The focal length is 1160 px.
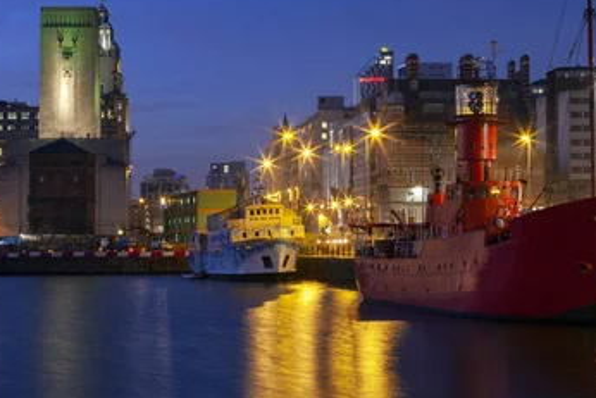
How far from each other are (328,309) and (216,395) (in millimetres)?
29614

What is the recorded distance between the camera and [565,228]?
40.9 metres

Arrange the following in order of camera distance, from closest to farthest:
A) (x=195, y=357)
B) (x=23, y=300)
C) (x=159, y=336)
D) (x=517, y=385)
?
(x=517, y=385) → (x=195, y=357) → (x=159, y=336) → (x=23, y=300)

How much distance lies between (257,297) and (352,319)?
812 inches

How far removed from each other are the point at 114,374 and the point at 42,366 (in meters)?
3.68

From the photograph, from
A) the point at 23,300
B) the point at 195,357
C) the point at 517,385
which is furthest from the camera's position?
the point at 23,300

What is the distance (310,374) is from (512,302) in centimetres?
1202

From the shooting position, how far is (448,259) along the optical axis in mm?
49981

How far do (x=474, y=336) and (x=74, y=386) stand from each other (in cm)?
1587

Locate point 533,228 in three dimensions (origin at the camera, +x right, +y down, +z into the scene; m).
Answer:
(8.49, 1.06, 41.57)

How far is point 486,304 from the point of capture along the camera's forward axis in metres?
46.5

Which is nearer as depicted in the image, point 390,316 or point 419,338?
point 419,338

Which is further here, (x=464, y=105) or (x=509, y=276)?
(x=464, y=105)

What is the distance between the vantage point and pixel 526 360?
119 ft

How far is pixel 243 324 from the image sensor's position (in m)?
53.6

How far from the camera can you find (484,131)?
52.6 metres

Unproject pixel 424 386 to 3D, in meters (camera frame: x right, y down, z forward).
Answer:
(3.55, 5.27, 32.48)

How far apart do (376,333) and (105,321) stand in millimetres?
15961

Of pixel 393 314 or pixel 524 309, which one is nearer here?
pixel 524 309

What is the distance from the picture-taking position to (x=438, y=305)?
170ft

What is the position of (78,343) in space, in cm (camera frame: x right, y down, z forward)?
(-865, 571, 4634)

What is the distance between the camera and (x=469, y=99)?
5321 cm

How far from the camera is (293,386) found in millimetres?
33224
